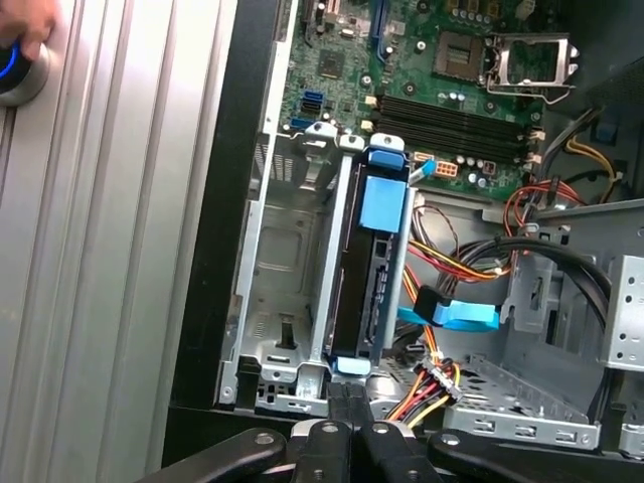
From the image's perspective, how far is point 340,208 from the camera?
0.20m

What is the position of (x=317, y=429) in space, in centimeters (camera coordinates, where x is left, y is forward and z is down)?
(0.1, 11.2, 5.1)

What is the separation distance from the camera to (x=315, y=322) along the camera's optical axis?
20.5 centimetres

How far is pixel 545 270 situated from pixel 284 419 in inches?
9.61

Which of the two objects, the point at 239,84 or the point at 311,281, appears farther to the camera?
the point at 311,281

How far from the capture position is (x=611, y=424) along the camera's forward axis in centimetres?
20.5

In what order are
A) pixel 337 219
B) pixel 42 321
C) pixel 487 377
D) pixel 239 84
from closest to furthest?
1. pixel 239 84
2. pixel 337 219
3. pixel 487 377
4. pixel 42 321

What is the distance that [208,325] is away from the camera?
178 millimetres

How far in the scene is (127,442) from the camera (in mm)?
346

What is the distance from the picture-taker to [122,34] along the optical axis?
34.4 cm

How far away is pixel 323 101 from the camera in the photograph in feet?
1.12

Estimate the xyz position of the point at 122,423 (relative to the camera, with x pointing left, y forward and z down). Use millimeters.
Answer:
(175, 346, 155)

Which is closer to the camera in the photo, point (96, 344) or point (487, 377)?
point (487, 377)

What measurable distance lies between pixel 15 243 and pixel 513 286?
41.6 centimetres

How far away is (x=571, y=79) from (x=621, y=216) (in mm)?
149

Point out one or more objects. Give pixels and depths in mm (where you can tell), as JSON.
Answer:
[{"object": "disk", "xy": [369, 275], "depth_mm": 206}, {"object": "light-blue data cable", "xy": [453, 313]}]

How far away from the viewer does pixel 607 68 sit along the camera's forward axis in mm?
301

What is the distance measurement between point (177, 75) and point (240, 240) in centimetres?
24.1
